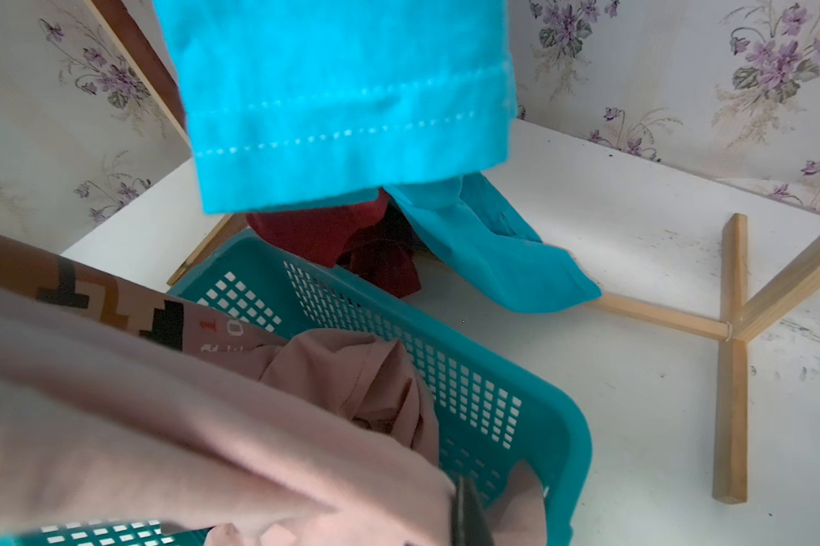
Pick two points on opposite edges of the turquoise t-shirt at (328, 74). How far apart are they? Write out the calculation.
Actual span: about 6.3 cm
Edge pixels: (181, 88), (510, 58)
Span in pixels = sqrt((510 - 181)^2 + (88 - 58)^2) = 330 px
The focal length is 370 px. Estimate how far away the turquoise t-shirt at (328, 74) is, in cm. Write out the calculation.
Distance = focal length * actual span / span in pixels = 370 * 6.3 / 330 = 7.1 cm
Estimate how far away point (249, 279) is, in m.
0.359
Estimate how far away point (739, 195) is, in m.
0.436
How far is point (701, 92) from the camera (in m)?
0.434
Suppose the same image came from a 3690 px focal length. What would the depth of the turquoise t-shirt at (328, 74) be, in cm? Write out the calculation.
Distance = focal length * actual span / span in pixels = 3690 * 6.3 / 330 = 70.4 cm
